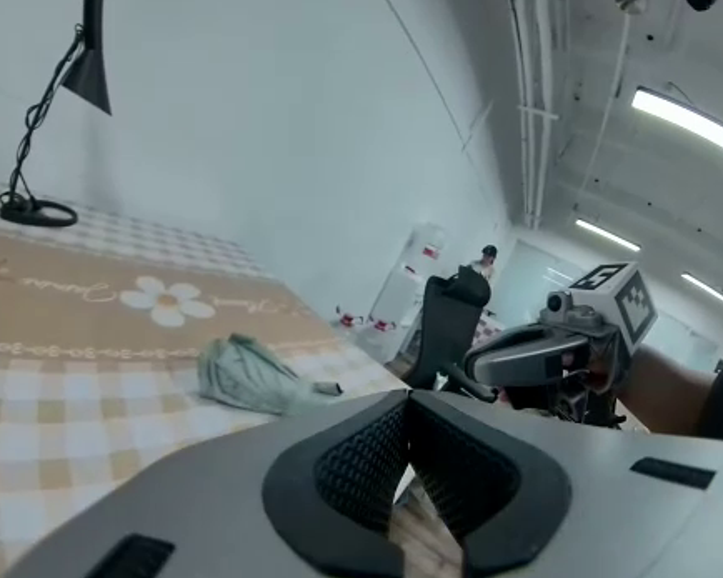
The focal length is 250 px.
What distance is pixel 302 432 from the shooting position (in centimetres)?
7.9

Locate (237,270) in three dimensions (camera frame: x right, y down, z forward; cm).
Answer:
(-37.5, -5.0, 74.3)

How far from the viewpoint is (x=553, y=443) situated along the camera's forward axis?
55mm

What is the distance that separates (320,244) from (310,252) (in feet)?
0.239

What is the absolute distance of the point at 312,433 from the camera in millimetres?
78

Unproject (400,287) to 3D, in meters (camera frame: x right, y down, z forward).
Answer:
(0.311, -0.011, 2.005)

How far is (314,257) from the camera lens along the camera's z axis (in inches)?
55.01

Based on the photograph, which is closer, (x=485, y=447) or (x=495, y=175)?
(x=485, y=447)

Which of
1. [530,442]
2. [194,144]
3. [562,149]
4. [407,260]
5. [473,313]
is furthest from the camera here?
[562,149]

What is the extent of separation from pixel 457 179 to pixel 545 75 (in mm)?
1154

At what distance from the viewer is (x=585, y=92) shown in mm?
1623

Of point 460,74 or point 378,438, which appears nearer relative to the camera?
point 378,438

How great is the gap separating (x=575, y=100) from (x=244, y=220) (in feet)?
11.899

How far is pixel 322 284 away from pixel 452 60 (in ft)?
5.793

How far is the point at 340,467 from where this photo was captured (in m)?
0.071

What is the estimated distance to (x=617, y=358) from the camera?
14.5 cm

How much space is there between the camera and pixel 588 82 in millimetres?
1474

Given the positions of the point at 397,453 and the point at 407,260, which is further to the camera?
the point at 407,260

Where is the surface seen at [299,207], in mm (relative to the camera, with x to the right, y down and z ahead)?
(-306, -385, 1173)

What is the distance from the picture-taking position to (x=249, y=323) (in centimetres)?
52.4

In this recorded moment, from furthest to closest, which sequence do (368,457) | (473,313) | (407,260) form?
1. (407,260)
2. (473,313)
3. (368,457)

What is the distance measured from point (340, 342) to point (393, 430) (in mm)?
551

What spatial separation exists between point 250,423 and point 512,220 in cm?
507.0
